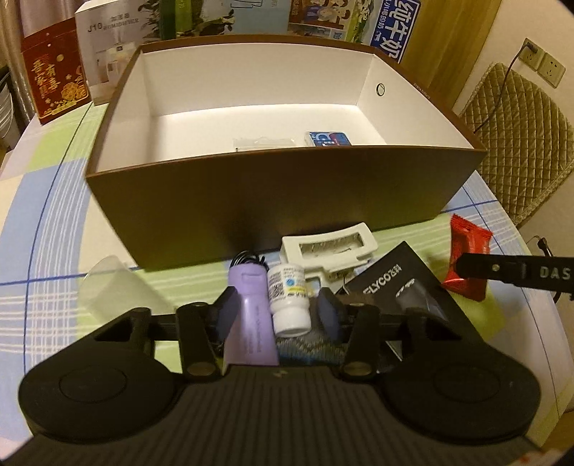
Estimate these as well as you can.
Sanity check: how long is the small white bottle really?
=> Maybe 51 mm.
The small white bottle width?
=> Looks like 25 mm.
The big cardboard box at pixel (168, 177) and the smooth lilac tube: which is further from the camera?
=> The smooth lilac tube sits farther back.
